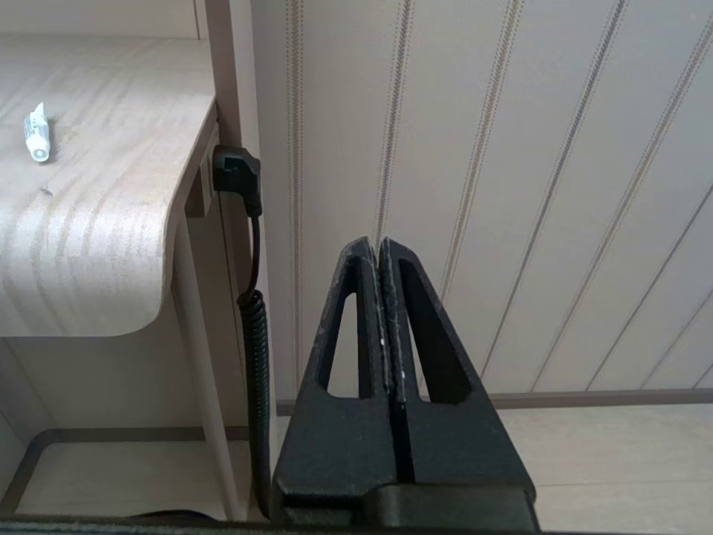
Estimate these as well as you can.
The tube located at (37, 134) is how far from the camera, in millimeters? Roughly 292 millimeters.
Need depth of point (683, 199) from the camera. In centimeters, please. Roughly 74.3 centimeters.
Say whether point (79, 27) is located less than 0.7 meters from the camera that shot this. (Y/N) Y.
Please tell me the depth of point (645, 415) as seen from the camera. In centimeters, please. Roughly 108.1 centimeters.
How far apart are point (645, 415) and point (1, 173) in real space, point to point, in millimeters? Roughly 1233 millimeters.
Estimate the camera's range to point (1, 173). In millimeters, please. Roughly 276 millimeters.
